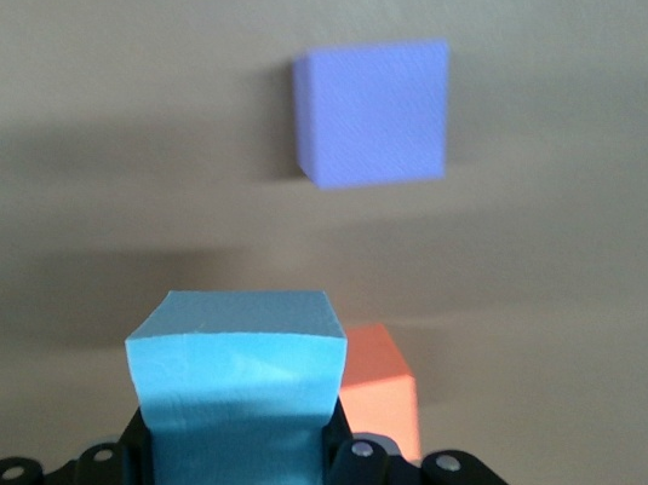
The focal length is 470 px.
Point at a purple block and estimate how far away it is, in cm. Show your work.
Pixel: (370, 100)
Endpoints: (368, 46), (378, 182)
Apparent size = √((378 - 368)² + (182 - 46)²) = 136 px
Physical size ≈ 5.8 cm
Distance = focal length · physical size / apparent size = 470 · 5.8 / 136 = 20.0 cm
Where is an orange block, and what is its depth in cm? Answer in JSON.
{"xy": [377, 394], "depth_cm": 25.8}
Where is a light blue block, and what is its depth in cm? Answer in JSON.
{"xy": [238, 370], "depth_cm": 12.3}
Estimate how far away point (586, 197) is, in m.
0.293
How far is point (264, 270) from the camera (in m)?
0.291
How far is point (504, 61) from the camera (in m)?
0.261
